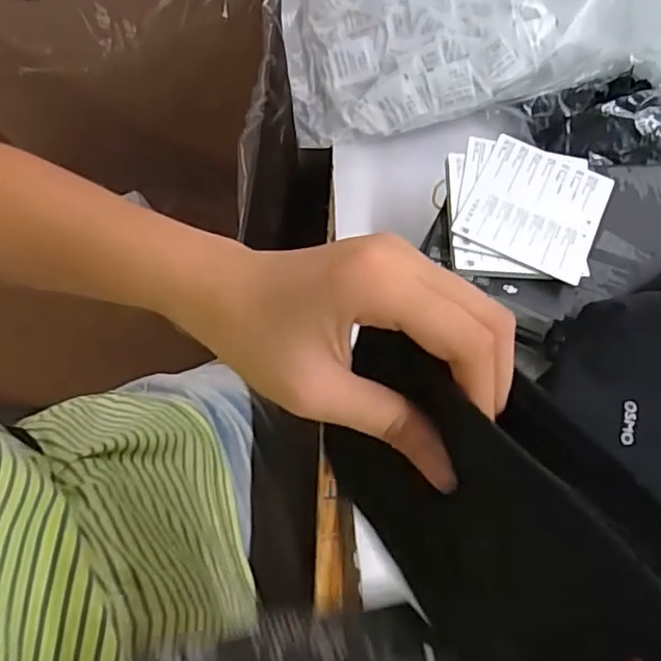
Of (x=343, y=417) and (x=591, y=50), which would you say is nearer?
(x=343, y=417)

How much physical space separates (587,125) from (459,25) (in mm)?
144

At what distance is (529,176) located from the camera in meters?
0.430

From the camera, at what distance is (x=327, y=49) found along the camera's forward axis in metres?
0.530

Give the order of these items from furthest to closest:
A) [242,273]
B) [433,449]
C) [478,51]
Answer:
[478,51], [242,273], [433,449]

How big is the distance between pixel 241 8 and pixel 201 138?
21.3 centimetres

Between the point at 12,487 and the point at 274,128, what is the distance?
1.984ft

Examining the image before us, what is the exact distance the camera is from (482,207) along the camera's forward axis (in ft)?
1.354

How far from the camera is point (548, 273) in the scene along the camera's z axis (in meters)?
0.396

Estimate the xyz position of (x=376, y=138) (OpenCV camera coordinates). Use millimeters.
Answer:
(42, -175, 537)

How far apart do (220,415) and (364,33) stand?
356mm

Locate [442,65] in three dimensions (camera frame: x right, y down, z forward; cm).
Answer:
(9.8, -23.1, 50.4)

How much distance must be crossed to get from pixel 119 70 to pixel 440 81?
0.624m

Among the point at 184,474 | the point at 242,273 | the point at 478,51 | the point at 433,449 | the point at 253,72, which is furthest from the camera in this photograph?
the point at 253,72

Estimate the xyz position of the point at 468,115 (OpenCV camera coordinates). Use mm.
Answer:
(127, -197, 533)

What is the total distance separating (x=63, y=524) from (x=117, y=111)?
832 mm

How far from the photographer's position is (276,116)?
79.0 centimetres

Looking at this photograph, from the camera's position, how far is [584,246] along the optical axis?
40.8 centimetres

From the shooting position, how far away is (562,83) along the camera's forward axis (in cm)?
53.1

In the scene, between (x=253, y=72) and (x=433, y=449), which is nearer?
(x=433, y=449)

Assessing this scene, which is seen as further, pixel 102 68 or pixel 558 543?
pixel 102 68

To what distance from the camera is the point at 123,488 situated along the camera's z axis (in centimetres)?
38.3

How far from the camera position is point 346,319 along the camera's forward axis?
0.208 metres
